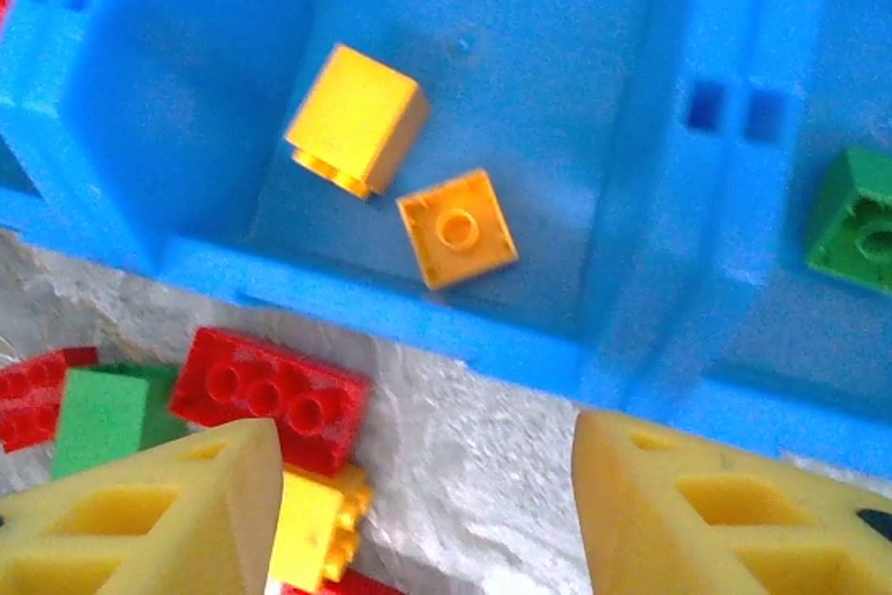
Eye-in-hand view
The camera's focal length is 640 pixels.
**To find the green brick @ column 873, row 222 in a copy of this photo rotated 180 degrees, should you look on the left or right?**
left

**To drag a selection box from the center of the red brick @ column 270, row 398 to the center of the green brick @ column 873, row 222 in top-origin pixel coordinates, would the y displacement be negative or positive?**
negative

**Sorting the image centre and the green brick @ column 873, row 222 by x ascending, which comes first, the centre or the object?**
the centre

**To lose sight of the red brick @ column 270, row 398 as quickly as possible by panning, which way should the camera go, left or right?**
right

